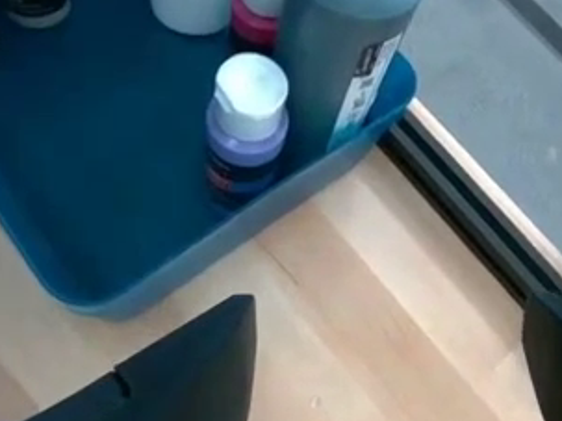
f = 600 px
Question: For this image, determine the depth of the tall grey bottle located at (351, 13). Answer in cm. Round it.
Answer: 20 centimetres from the camera.

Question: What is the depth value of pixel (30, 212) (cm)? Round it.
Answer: That's 30 centimetres.

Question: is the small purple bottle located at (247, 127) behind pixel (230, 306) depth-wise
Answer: yes

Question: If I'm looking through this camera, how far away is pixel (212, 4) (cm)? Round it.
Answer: That's 33 centimetres.

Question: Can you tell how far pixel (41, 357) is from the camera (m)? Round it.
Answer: I'd say 0.28 metres.

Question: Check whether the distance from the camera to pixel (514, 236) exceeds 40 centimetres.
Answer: no

